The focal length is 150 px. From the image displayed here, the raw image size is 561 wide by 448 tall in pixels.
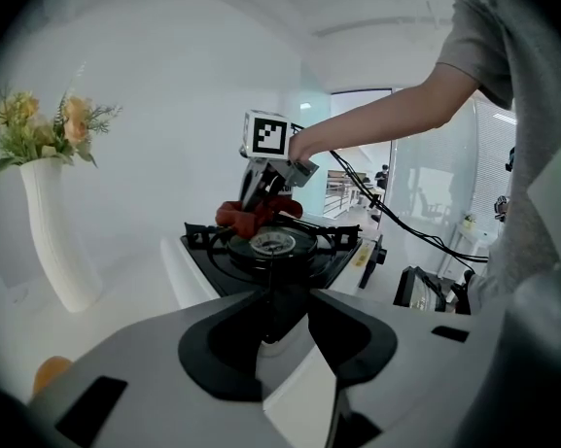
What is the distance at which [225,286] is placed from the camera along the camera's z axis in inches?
5.42

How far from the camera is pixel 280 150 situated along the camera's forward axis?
21.5cm

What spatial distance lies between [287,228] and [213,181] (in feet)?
2.607

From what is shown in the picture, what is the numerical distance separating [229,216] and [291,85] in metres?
1.557

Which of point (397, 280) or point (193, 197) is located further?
point (193, 197)

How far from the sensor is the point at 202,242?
20.4cm

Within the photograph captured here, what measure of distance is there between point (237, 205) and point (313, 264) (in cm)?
18.9

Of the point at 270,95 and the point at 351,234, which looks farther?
the point at 270,95

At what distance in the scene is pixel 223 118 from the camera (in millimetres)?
779

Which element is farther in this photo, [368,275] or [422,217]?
[422,217]

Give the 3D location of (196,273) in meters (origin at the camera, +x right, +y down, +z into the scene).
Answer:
(-0.090, 0.054, 0.143)

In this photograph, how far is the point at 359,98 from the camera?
145.4 centimetres

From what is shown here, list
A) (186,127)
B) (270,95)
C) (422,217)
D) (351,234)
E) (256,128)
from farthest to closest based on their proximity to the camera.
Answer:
(422,217)
(270,95)
(186,127)
(351,234)
(256,128)

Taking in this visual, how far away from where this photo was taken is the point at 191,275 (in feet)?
0.463

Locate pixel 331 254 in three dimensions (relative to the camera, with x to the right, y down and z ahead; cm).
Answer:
(7.1, 4.3, 19.8)

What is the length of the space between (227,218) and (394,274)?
339mm

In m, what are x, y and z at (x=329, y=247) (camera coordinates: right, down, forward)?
(0.073, 0.036, 0.214)

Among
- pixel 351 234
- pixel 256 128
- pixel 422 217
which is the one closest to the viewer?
pixel 256 128

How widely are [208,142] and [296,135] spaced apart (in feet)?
2.558

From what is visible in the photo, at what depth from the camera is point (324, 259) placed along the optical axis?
18.6 centimetres

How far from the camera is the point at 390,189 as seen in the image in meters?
1.552

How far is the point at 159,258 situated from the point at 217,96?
3.174 ft

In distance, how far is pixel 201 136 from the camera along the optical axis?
728mm
